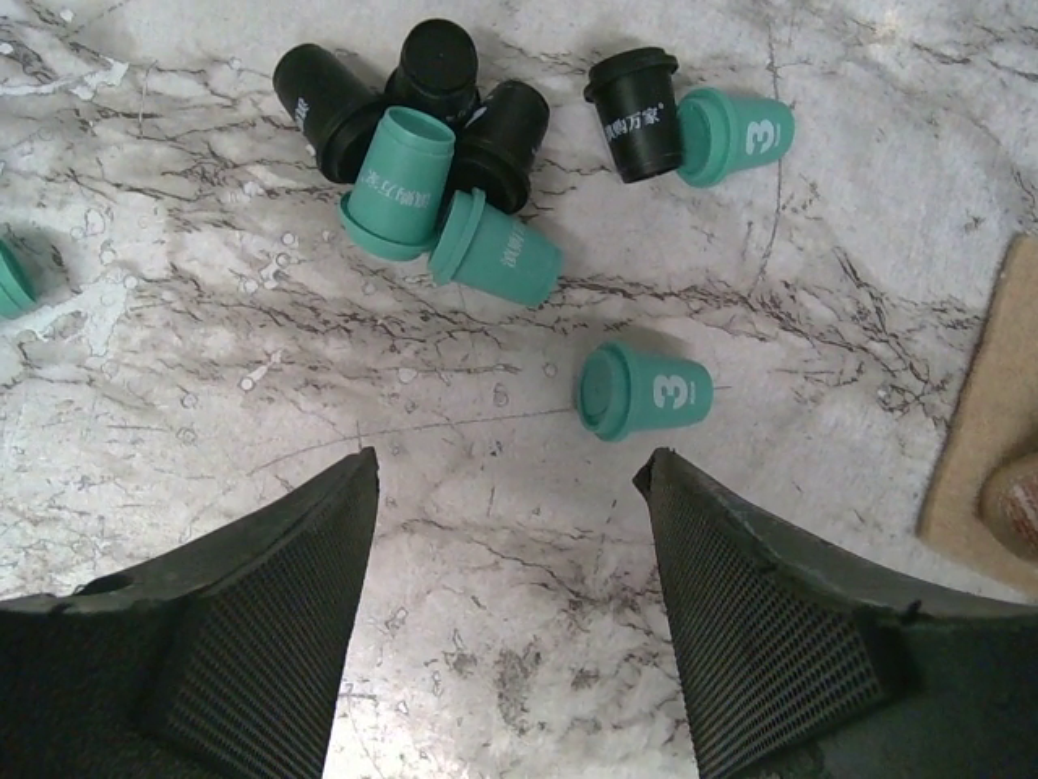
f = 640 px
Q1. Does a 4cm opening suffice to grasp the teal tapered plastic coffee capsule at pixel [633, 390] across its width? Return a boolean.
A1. true

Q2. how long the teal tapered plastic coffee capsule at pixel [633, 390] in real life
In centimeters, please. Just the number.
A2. 4.7

